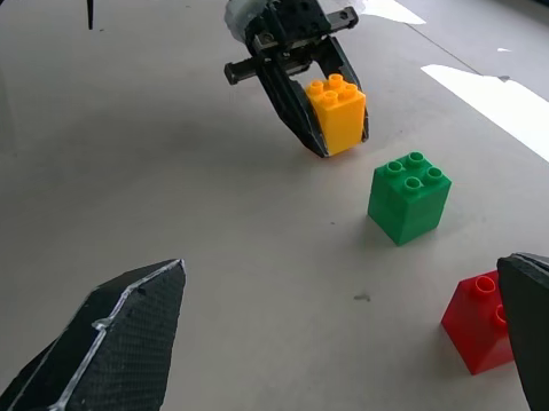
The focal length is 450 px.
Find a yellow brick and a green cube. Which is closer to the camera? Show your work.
Yellow brick: at (337, 101), depth ≈ 27.7 cm
Green cube: at (408, 196), depth ≈ 23.2 cm
Comparison: 23.2 < 27.7
Closer to the camera: green cube
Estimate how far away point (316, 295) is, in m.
0.233
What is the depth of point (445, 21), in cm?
43.4
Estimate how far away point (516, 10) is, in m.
0.450
